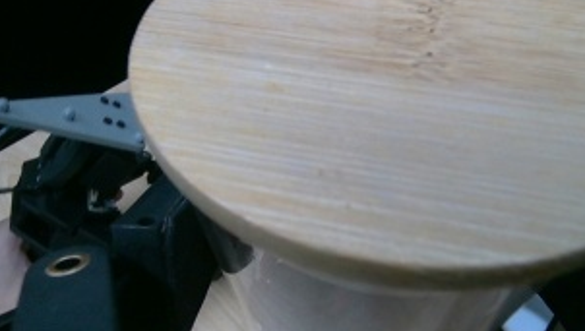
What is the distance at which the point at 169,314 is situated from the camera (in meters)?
0.07

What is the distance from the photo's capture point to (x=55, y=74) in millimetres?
828

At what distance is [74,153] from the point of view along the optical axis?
232 millimetres

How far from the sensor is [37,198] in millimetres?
241

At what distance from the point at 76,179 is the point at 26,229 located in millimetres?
39

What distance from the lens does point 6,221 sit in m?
0.27

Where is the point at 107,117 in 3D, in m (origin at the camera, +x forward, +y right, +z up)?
(0.235, -0.099, 0.026)

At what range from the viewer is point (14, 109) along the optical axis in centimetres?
20.5

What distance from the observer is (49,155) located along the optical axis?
0.24m

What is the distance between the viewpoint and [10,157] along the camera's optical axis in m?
0.43

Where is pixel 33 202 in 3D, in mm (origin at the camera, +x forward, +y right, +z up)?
(239, -138, -19)

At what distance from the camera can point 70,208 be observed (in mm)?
246

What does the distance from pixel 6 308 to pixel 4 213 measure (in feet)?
0.48

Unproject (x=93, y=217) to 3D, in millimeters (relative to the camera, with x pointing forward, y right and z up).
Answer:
(251, -112, -29)
